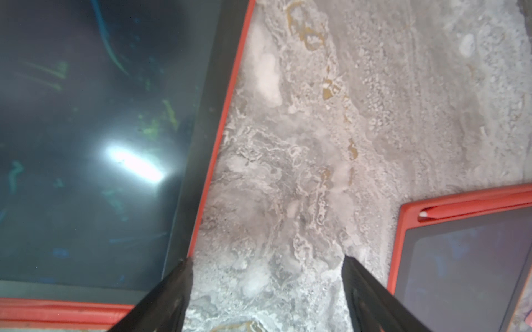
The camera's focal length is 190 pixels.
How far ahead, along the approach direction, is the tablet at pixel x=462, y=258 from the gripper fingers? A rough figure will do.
3cm

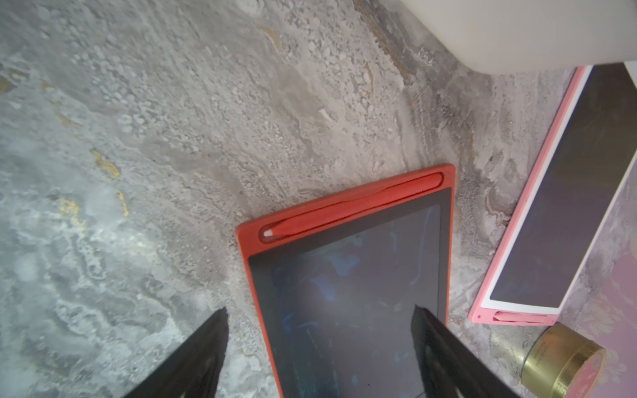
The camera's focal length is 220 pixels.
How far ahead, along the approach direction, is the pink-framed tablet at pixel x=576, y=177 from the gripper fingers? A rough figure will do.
14cm

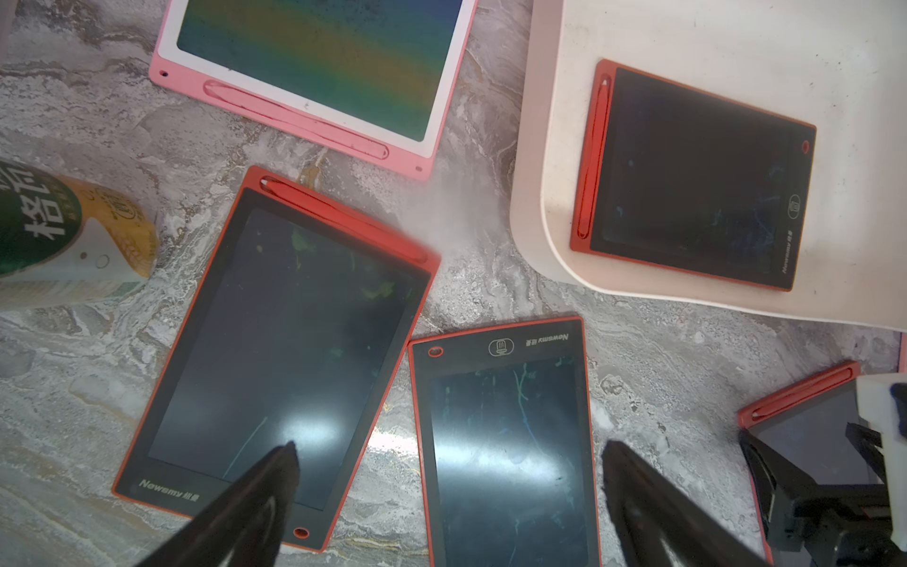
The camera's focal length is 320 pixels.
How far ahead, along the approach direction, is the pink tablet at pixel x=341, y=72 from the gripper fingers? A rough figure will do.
20cm

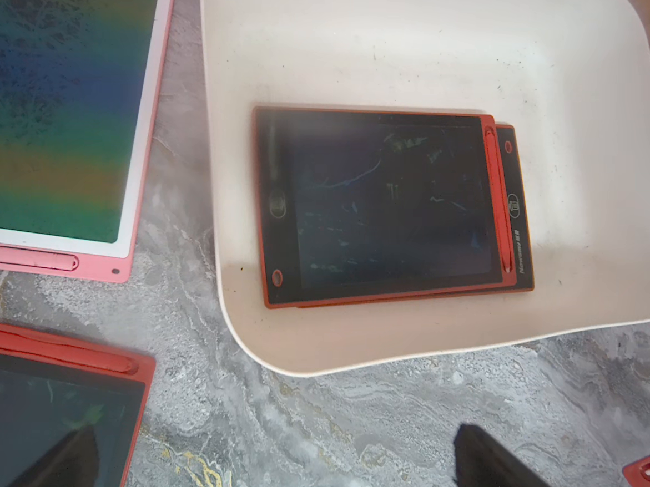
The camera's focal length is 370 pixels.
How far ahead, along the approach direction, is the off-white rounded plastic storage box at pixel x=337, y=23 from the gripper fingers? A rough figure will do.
29cm

